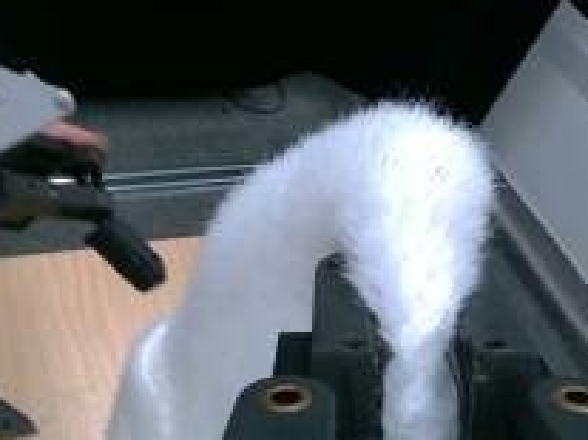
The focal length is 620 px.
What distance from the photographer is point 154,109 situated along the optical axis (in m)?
1.721

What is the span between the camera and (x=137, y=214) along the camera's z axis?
4.749ft

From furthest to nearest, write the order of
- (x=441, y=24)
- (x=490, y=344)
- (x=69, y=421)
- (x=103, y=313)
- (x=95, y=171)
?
1. (x=441, y=24)
2. (x=103, y=313)
3. (x=69, y=421)
4. (x=95, y=171)
5. (x=490, y=344)

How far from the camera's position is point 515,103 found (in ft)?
5.580

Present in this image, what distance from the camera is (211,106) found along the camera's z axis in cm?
179.2

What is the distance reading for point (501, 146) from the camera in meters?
1.760

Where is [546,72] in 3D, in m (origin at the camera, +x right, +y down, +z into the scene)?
(0.663, -0.387, 1.592)

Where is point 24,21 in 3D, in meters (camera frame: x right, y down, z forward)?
(-0.578, -0.427, 1.411)

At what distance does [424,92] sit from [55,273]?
1181 millimetres

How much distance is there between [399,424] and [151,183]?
1.493 metres

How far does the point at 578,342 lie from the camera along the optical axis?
149.3 centimetres

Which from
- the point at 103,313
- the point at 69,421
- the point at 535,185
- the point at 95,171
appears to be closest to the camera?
the point at 95,171

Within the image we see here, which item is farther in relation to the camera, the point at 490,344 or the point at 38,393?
the point at 38,393

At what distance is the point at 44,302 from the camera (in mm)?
551

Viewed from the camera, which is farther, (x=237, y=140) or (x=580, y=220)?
(x=237, y=140)

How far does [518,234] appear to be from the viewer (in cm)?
171.5

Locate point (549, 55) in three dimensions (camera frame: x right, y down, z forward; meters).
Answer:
(0.666, -0.428, 1.581)

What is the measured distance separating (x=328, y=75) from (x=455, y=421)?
6.024ft

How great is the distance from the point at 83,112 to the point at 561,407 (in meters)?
1.697

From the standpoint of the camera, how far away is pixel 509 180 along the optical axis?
5.710 ft

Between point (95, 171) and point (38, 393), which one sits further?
point (38, 393)

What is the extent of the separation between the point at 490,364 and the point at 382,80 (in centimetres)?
176.2

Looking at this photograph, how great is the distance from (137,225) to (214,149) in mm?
345
